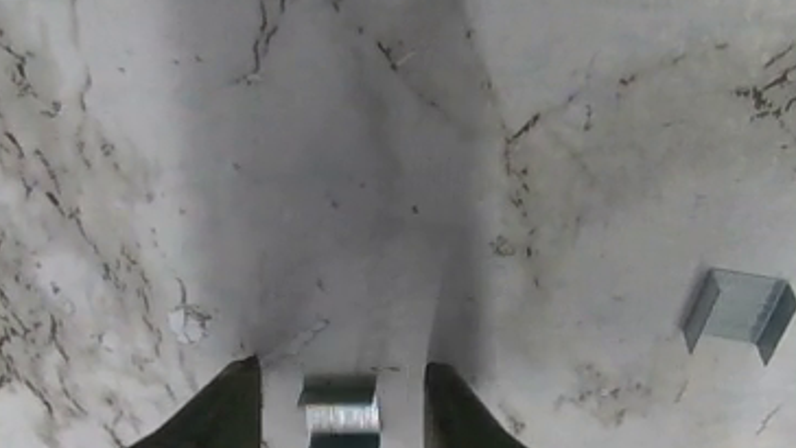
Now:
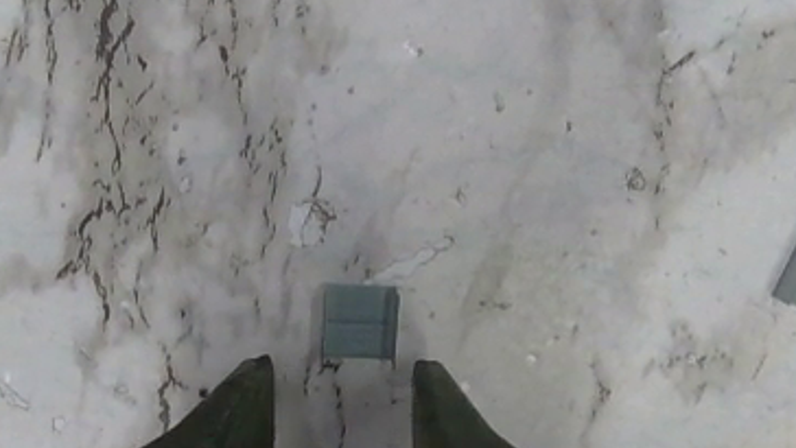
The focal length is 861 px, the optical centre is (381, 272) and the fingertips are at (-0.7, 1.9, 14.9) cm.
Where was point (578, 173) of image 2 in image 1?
[437, 250]
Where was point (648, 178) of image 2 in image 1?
[516, 243]
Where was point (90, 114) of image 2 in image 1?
out of view
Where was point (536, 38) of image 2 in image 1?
[353, 132]
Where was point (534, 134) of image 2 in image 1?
[380, 221]
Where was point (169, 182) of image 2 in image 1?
[54, 307]
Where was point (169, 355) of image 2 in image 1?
[112, 430]
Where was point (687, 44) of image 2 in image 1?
[529, 108]
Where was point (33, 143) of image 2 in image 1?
out of view
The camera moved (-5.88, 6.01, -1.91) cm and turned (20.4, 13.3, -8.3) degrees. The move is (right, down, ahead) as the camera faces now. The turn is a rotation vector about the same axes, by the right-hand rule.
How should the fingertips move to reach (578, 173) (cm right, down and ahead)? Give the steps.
Match in image 1: (437, 250)
Lens distortion: small
Without the rotation = (437, 250) rotated by (-20.4, -13.3, 8.3) degrees = (211, 563)
Shift in y = 563 - 173 = 390 px
Pixels from centre = 563 - 272 = 291 px
Depth = (focal length · move down - pixels from centre · move ahead) / shift = (861 · 6.01 - 291 · (-1.91)) / 390 = (5174.61 - (-555.81)) / 390 = 5730.42 / 390 = 14.7 cm
Right of the camera = (x - centre x) · depth / focal length = (578 - 381) · 14.7 / 861 = 3.4 cm
Down from the camera = (y - centre y) · depth / focal length = (173 - 272) · 14.7 / 861 = -1.7 cm
From the fingertips = (right, down, depth) - fingertips = (3.4, -1.7, 14.7) - (-0.7, 1.9, 14.9) = (4.1, -3.6, -0.2) cm
Between the fingers? no
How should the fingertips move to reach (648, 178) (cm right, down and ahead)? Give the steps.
Match in image 1: (516, 243)
Lens distortion: small
Without the rotation = (516, 243) rotated by (-20.4, -13.3, 8.3) degrees = (295, 565)
Shift in y = 565 - 178 = 387 px
Pixels from centre = 565 - 272 = 293 px
Depth = (focal length · move down - pixels from centre · move ahead) / shift = (861 · 6.01 - 293 · (-1.91)) / 387 = (5174.61 - (-559.63)) / 387 = 5734.24 / 387 = 14.8 cm
Right of the camera = (x - centre x) · depth / focal length = (648 - 381) · 14.8 / 861 = 4.6 cm
Down from the camera = (y - centre y) · depth / focal length = (178 - 272) · 14.8 / 861 = -1.6 cm
From the fingertips = (right, down, depth) - fingertips = (4.6, -1.6, 14.8) - (-0.7, 1.9, 14.9) = (5.3, -3.5, -0.1) cm
Between the fingers? no
